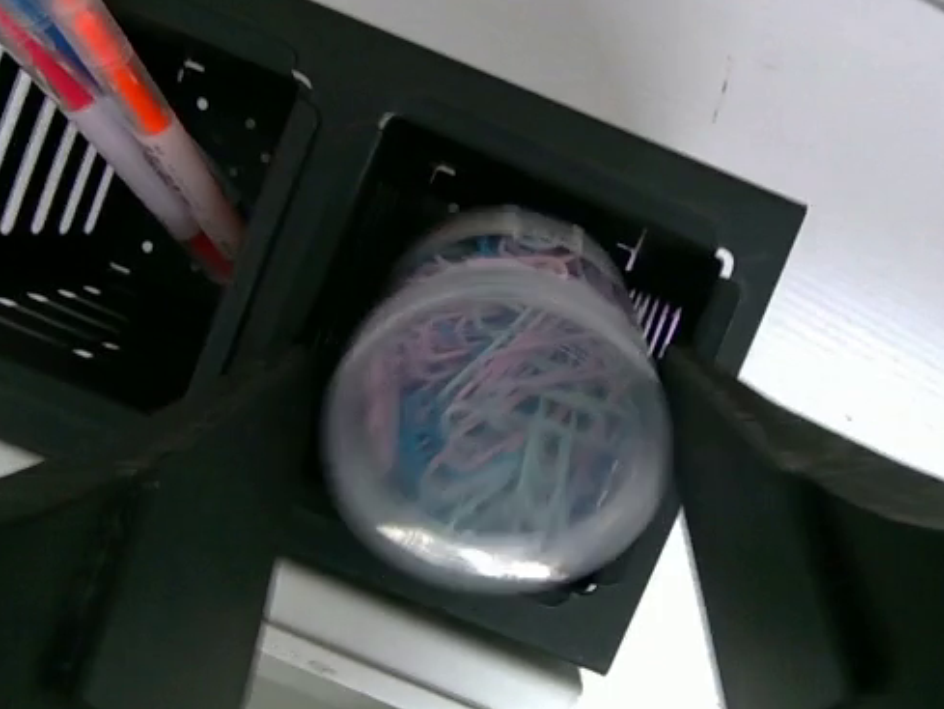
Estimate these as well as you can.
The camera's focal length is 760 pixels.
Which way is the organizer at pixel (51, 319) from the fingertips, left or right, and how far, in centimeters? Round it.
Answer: left 11
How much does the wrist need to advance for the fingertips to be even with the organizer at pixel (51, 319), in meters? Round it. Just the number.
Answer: 0.03
